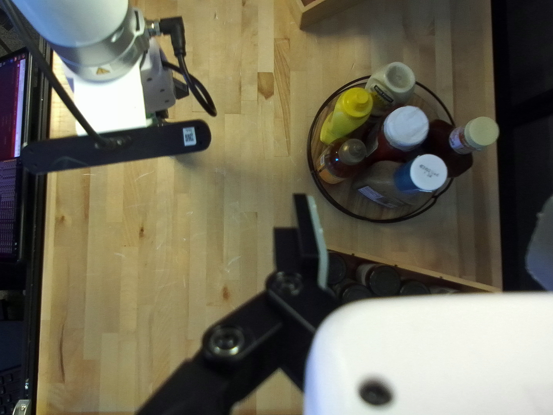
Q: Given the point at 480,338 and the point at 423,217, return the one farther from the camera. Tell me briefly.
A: Looks like the point at 423,217.
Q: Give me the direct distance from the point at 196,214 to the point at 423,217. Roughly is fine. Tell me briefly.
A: Roughly 38 centimetres in a straight line.
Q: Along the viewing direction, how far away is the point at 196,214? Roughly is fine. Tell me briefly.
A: It's about 67 centimetres away.
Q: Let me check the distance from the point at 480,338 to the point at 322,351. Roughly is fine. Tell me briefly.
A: About 3 centimetres, straight-line.
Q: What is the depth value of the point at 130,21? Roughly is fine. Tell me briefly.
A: Roughly 33 centimetres from the viewpoint.
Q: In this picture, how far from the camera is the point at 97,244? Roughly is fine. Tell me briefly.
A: 66 centimetres from the camera.
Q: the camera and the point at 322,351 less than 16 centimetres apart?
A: Yep.
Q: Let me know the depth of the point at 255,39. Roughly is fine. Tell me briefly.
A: Around 70 centimetres.
